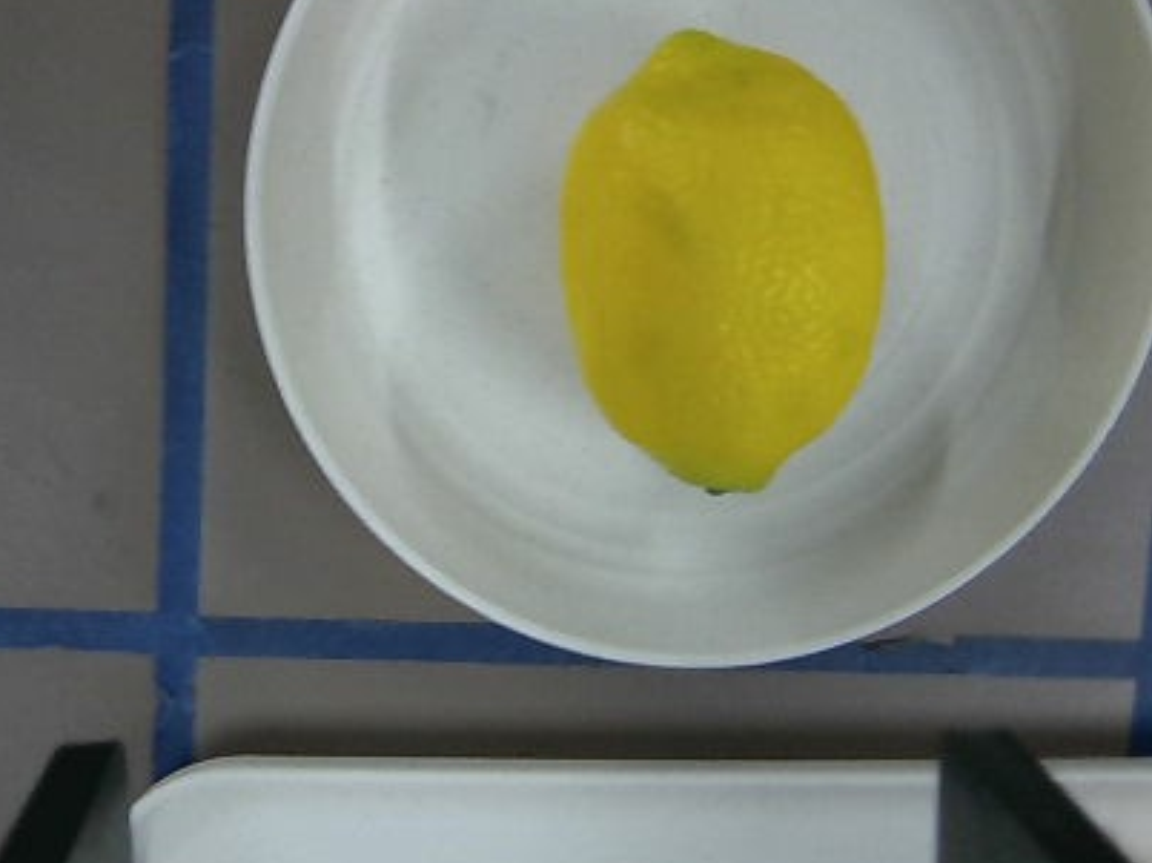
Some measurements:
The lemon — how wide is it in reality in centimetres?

Roughly 6.1cm.

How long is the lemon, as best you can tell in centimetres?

Roughly 8.7cm.

